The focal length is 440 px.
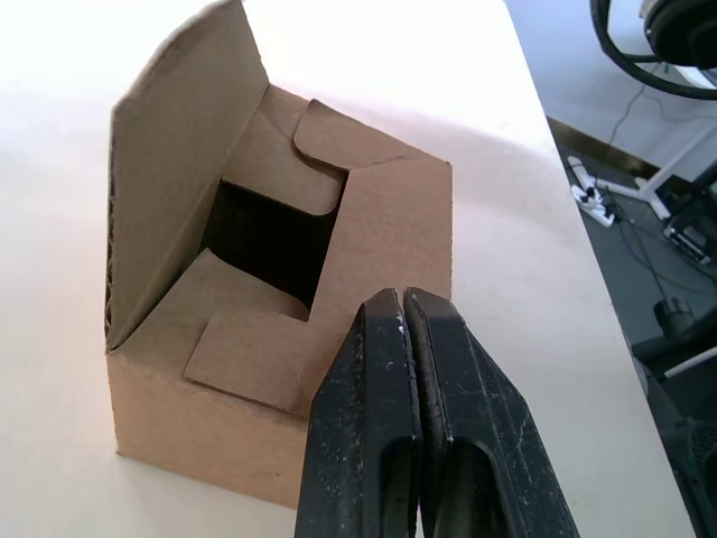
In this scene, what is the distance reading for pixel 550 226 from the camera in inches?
10.87

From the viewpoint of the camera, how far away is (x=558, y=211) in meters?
0.293

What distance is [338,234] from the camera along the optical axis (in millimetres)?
113

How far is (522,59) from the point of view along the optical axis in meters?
0.444

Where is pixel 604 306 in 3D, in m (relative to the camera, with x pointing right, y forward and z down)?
(0.136, 0.243, 0.021)

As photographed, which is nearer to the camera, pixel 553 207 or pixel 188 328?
pixel 188 328

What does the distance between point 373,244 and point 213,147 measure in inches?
1.86

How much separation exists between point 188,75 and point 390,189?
0.064 m

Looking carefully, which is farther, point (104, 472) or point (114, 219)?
point (104, 472)

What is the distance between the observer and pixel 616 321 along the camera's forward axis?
240 mm

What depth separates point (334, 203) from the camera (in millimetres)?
122

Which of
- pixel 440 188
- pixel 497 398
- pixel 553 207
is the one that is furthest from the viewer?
pixel 553 207

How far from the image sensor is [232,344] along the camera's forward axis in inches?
3.46

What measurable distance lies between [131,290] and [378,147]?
0.275ft

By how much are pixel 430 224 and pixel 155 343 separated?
0.077 m

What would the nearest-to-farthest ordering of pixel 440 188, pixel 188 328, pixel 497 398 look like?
pixel 497 398 < pixel 188 328 < pixel 440 188

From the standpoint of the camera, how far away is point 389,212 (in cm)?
12.2

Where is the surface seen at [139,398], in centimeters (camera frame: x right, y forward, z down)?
(-4.7, 9.5, 2.8)

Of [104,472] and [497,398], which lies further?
[104,472]

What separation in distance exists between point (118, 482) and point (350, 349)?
87 mm

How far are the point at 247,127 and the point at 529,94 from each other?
344 mm

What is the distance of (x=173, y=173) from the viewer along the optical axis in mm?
90

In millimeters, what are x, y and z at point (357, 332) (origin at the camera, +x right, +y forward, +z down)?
(0, 77, 11)
